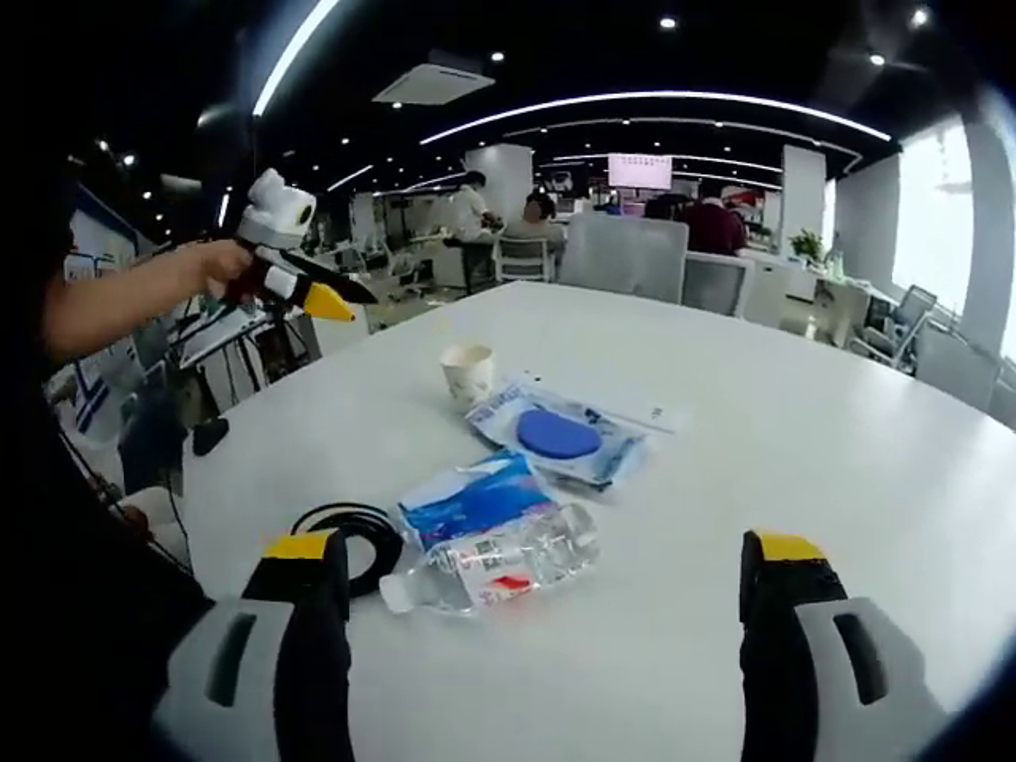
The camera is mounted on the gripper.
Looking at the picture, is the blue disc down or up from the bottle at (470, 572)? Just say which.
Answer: Up
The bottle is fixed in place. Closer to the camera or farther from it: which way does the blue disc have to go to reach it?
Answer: Closer
